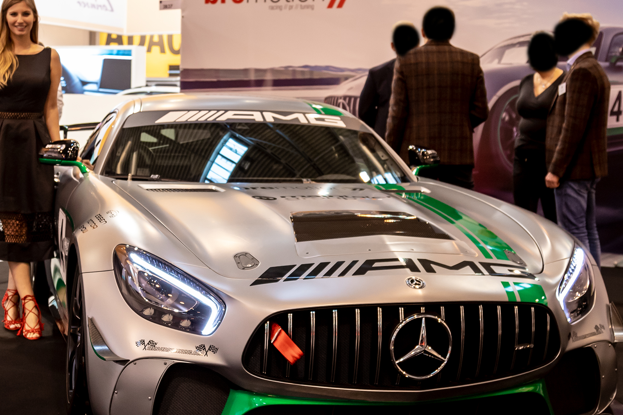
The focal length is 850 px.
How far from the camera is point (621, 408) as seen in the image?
282cm

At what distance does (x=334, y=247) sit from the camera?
8.43 ft

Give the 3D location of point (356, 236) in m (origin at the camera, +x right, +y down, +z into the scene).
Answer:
(0.14, 0.09, 2.68)

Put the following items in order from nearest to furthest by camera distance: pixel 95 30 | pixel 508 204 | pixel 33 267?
1. pixel 508 204
2. pixel 33 267
3. pixel 95 30

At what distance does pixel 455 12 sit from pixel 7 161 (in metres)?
4.37

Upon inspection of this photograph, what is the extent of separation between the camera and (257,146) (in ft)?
12.0

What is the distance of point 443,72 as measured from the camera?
17.0ft

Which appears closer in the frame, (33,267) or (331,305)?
(331,305)

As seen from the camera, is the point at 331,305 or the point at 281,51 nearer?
the point at 331,305

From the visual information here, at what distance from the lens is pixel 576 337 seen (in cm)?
262

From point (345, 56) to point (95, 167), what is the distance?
14.0ft

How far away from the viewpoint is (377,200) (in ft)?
10.6

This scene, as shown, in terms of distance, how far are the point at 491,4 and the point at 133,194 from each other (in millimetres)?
4785

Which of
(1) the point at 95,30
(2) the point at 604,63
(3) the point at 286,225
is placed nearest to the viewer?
(3) the point at 286,225

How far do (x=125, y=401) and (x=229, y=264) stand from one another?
1.60ft

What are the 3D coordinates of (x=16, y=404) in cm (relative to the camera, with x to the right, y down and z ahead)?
(-112, 75, 316)

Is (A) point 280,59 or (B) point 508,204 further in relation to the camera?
(A) point 280,59

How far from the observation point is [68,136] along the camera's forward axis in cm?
1055

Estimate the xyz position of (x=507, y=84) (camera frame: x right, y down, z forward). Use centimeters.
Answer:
(159, -100, 705)

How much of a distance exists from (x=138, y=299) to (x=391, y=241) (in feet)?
2.64

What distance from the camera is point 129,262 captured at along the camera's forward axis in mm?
2508

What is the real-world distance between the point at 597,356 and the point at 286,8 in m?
5.53

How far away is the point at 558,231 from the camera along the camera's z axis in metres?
3.08
